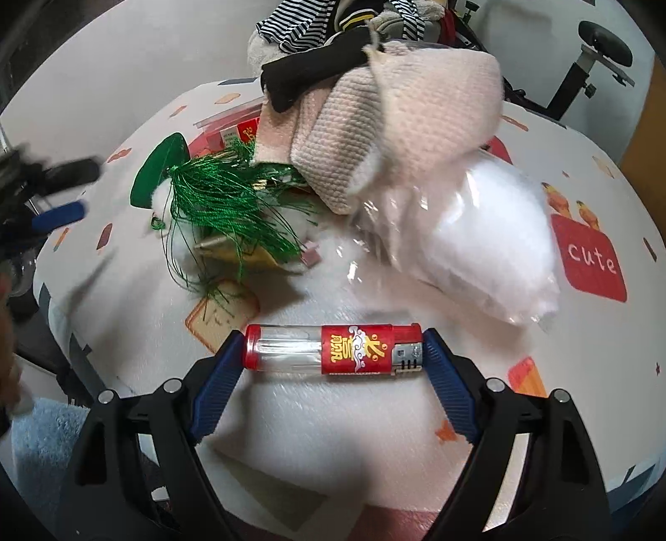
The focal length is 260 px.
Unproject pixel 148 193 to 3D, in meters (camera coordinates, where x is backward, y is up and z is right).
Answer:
(-0.165, 0.062, -0.151)

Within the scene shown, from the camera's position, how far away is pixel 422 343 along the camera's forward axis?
0.361ft

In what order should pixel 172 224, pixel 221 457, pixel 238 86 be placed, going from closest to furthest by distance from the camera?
1. pixel 221 457
2. pixel 172 224
3. pixel 238 86

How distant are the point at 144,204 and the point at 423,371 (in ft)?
0.767

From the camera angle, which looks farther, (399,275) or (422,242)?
(399,275)

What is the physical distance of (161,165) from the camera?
0.543ft

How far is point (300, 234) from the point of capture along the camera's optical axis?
5.84 inches

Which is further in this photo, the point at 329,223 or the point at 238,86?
the point at 238,86

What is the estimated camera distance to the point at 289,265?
6.16 inches

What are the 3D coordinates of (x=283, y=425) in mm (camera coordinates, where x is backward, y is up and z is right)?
(-108, -76, -24)

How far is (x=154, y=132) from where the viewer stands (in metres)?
0.329

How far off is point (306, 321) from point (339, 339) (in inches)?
1.19

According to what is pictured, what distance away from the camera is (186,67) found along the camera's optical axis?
2.060ft

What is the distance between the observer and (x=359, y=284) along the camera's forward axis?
0.476 feet

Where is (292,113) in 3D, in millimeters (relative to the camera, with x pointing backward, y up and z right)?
(-140, 99, -25)

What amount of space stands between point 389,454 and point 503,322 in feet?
0.310

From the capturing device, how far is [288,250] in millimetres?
138

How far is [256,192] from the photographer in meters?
0.147

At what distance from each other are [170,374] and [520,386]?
0.657 ft

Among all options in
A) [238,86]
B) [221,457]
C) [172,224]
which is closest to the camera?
[221,457]

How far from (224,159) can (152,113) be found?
100.0 cm

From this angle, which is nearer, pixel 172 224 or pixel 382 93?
pixel 382 93

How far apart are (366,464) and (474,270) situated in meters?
0.099
